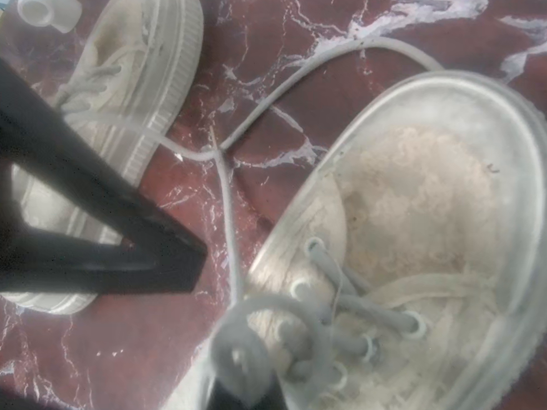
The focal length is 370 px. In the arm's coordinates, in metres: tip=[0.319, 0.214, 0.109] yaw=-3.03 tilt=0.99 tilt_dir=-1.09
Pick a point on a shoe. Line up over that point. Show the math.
Shoe: at (419, 239)
Going straight down, the gripper lands at: (292, 379)
Error right in the image ≈ 0.042 m
Error up in the image ≈ 0.045 m
Image right, in the arm's axes = (cos(yaw), sin(yaw)) = (cos(-3.03), sin(-3.03)) = (-0.994, -0.111)
Image up, in the arm's axes = (-sin(yaw), cos(yaw)) = (0.111, -0.994)
Move = error right * image right + error up * image up = 0.042 * (-0.994, -0.111) + 0.045 * (0.111, -0.994) = (-0.037, -0.049) m
Target = tip + move = (0.319, 0.214) + (-0.037, -0.049) = (0.282, 0.165) m
Length of the move = sqrt((-0.037)^2 + (-0.049)^2) = 0.061 m
Lined up before the move (within 0.02 m)? 0.061 >= 0.02, so no
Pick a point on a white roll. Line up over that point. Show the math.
White roll: at (49, 5)
Going straight down, the gripper lands at: (292, 379)
Error right in the image ≈ -0.265 m
Error up in the image ≈ 0.311 m
Image right, in the arm's axes = (cos(yaw), sin(yaw)) = (cos(-3.03), sin(-3.03)) = (-0.994, -0.111)
Image up, in the arm's axes = (-sin(yaw), cos(yaw)) = (0.111, -0.994)
Move = error right * image right + error up * image up = -0.265 * (-0.994, -0.111) + 0.311 * (0.111, -0.994) = (0.298, -0.280) m
Target = tip + move = (0.319, 0.214) + (0.298, -0.280) = (0.617, -0.066) m
Length of the move = sqrt(0.298^2 + (-0.280)^2) = 0.409 m
Lined up before the move (within 0.02 m)? 0.409 >= 0.02, so no
